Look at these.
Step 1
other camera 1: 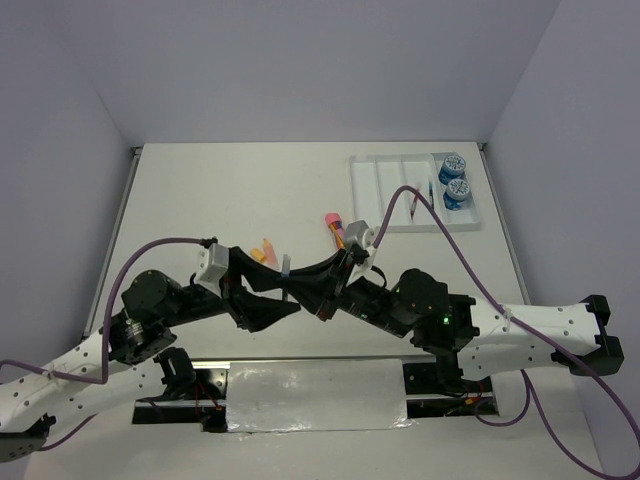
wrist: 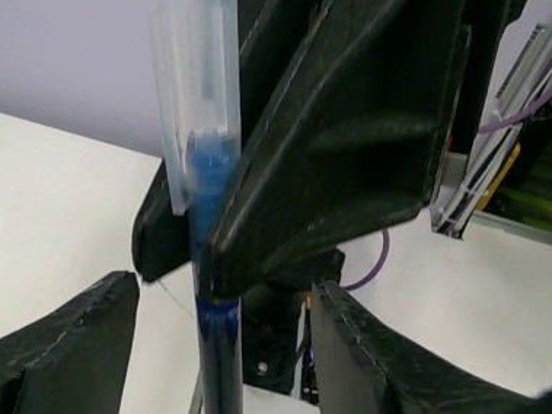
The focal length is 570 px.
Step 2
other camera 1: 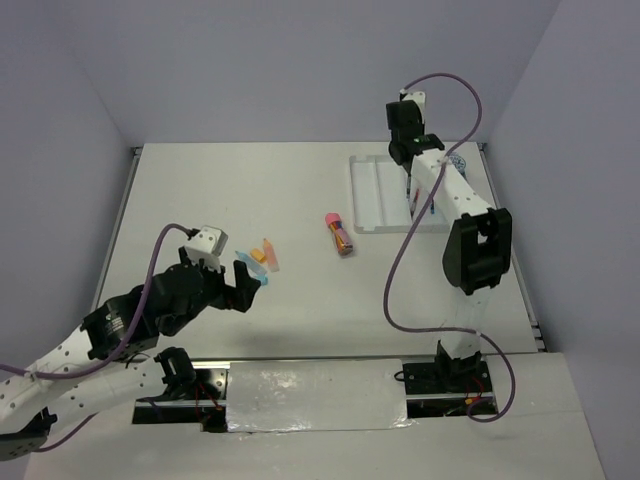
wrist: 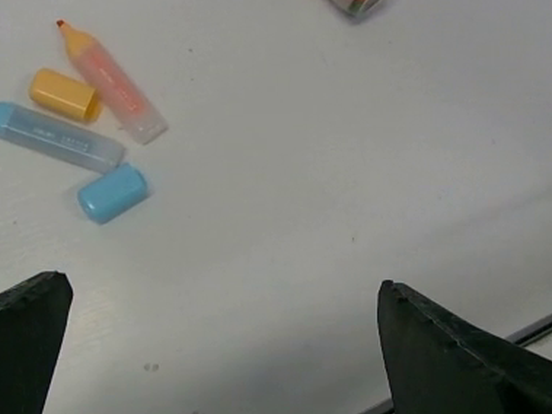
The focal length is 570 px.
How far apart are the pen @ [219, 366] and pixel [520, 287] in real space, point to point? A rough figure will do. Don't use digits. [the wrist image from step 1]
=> Seventy-six centimetres.
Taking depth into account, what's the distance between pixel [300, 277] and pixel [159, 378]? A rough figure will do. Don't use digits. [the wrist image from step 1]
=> Sixteen centimetres.
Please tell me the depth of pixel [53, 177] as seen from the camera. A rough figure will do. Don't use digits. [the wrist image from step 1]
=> Seventy centimetres.
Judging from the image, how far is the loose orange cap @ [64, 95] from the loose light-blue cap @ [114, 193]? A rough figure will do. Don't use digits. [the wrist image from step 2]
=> Seven centimetres.
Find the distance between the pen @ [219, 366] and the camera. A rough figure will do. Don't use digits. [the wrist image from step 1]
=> Twelve centimetres.
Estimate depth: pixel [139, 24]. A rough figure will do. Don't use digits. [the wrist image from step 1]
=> Seventy-four centimetres.
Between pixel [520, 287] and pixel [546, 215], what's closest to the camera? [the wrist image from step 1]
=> Pixel [520, 287].
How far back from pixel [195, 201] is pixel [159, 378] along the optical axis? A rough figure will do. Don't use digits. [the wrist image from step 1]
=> Forty-two centimetres.
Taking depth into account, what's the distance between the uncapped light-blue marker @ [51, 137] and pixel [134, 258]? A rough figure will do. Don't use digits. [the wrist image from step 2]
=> Nine centimetres.
